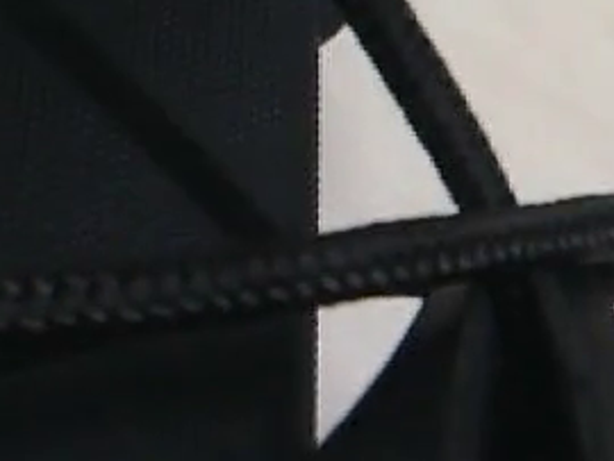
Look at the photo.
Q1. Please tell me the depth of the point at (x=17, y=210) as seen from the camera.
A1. 15.6 cm

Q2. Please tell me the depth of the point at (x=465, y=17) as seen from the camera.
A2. 27.0 cm

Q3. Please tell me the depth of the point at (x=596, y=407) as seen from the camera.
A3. 8.9 cm

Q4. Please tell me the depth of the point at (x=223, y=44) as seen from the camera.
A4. 17.4 cm

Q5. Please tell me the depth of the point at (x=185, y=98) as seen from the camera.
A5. 16.9 cm

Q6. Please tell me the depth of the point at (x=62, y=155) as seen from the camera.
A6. 16.1 cm

